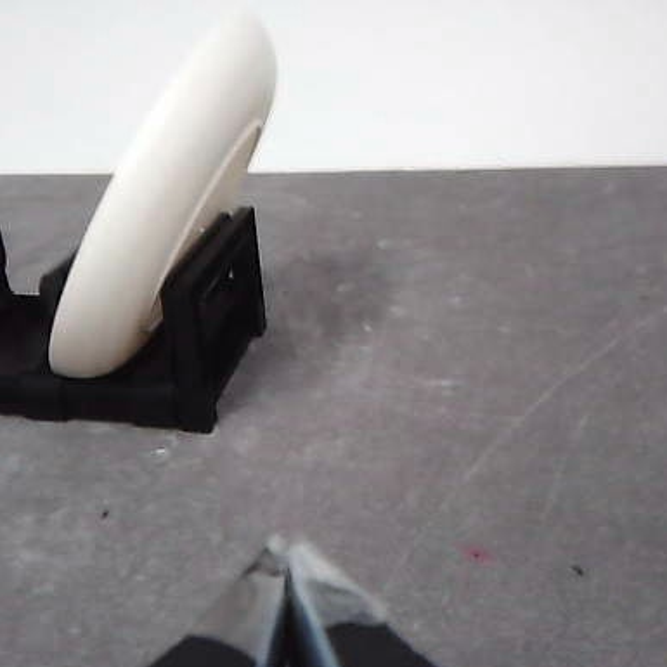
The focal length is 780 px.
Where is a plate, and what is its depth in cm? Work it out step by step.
Location: (181, 172)
Opposite edges: (64, 375), (265, 35)
Apparent span = √((265 - 64)² + (375 - 35)²) = 395 px
Real span ≈ 18.0 cm
Distance = focal length · real span / apparent span = 780 · 18.0 / 395 = 35.5 cm
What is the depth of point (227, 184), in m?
0.39
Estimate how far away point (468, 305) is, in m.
0.50
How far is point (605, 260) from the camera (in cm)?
53.8
